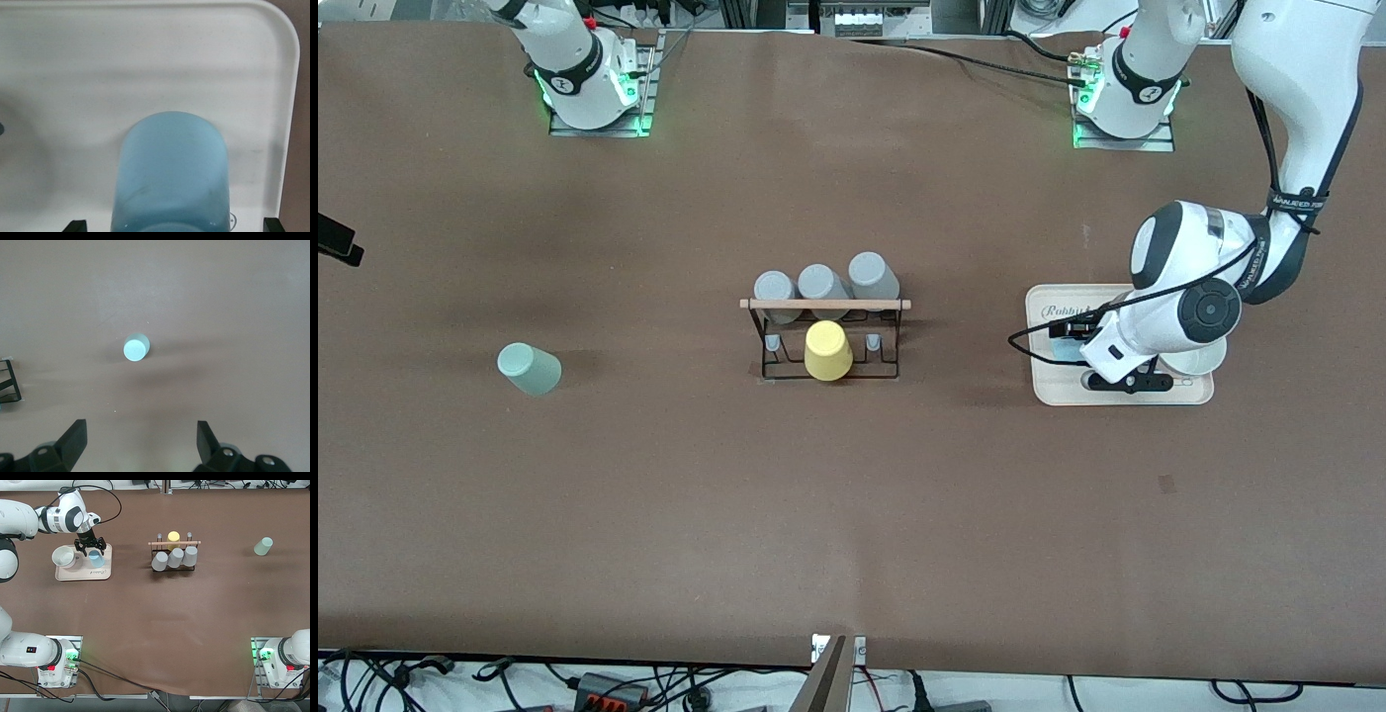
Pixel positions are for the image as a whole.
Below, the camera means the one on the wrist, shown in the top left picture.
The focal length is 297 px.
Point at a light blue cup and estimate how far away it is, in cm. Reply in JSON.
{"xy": [168, 196], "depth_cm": 12.9}
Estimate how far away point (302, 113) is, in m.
0.203
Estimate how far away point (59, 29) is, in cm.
17.0
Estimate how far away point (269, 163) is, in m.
0.214
